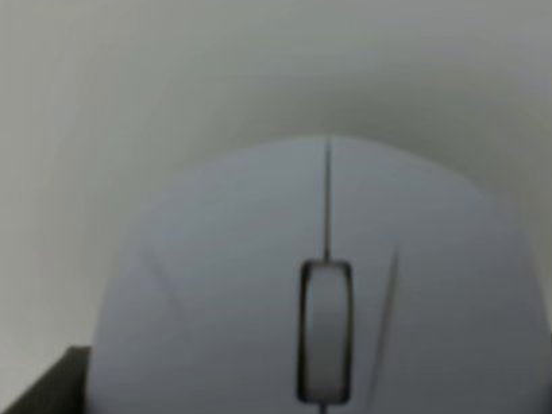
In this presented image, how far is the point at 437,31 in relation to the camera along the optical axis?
140 mm

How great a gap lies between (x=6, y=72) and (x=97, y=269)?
0.126 feet

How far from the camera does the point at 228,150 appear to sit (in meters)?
0.144

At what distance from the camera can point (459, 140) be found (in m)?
0.145

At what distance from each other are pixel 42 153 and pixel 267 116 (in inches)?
1.59

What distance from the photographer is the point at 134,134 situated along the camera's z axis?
0.143 meters

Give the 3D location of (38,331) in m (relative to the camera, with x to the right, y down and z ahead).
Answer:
(-0.044, 0.023, 0.152)

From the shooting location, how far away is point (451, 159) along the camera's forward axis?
5.73 inches

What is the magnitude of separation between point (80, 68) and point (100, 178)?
0.020 metres

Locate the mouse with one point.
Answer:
(325, 325)

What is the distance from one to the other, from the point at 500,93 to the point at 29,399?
0.091 metres

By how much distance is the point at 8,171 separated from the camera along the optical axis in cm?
14.5

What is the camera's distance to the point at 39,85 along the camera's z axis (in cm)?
14.1

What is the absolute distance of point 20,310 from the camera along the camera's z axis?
0.151 meters

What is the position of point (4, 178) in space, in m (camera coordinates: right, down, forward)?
(-0.048, -0.005, 0.146)
